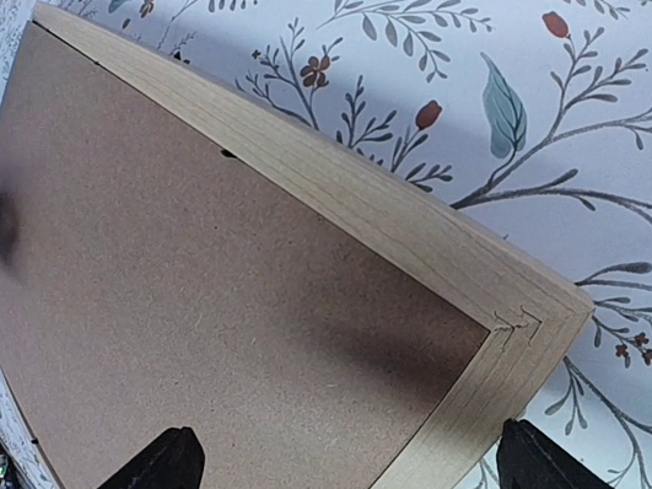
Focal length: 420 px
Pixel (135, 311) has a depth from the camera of 17.2 centimetres.
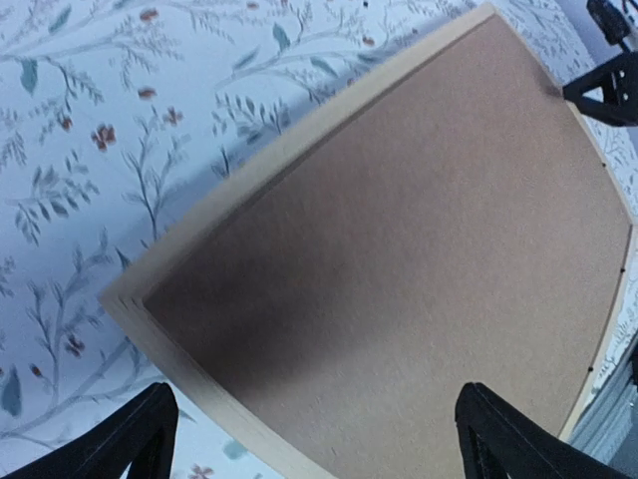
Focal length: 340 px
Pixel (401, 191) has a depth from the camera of 19.6 centimetres.
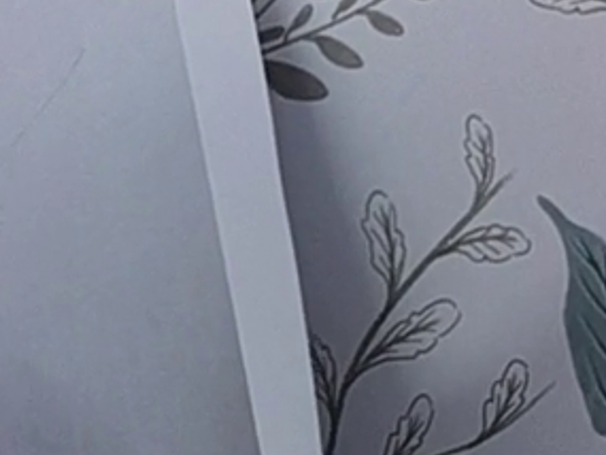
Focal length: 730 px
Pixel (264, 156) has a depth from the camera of 12.1 centimetres.
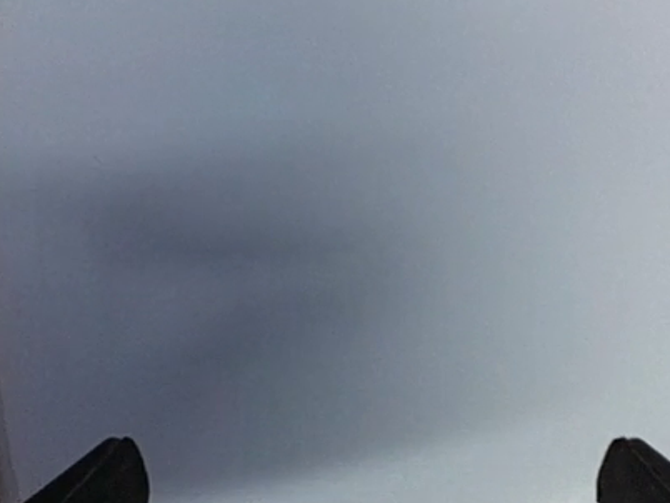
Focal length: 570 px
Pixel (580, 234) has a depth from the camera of 19.0 centimetres.
